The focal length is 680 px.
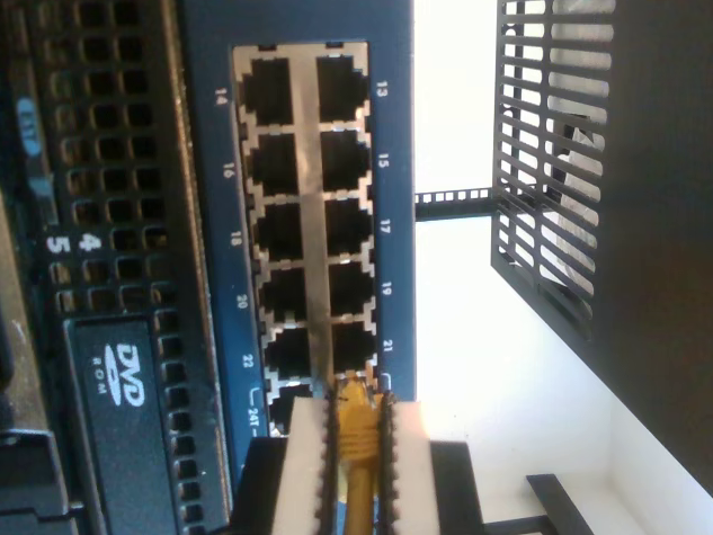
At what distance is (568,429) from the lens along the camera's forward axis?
3689mm

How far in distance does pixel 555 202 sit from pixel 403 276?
13.14 inches

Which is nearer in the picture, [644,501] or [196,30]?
[196,30]

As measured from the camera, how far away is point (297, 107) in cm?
13.2

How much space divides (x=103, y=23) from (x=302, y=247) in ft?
0.181

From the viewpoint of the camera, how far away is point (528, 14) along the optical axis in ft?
1.573

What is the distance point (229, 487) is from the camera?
15.5cm

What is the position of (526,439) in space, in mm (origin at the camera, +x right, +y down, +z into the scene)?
(911, 923, 3682)

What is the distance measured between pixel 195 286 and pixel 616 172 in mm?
294

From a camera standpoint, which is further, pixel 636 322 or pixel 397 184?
pixel 636 322

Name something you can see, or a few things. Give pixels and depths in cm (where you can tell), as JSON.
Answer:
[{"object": "yellow cable", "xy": [356, 434]}, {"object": "DVD drive", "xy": [123, 391], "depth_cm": 13.6}, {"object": "black vented panel", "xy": [561, 144], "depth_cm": 43.9}]

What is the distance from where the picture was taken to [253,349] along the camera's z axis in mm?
149

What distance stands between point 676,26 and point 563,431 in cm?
366.3

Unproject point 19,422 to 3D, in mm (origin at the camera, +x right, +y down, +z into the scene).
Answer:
(-63, 29, 131)

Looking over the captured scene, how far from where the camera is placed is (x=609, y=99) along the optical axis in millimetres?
367

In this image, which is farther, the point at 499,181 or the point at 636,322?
the point at 499,181

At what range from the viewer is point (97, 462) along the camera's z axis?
14.0 cm

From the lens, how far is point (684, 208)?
307 millimetres
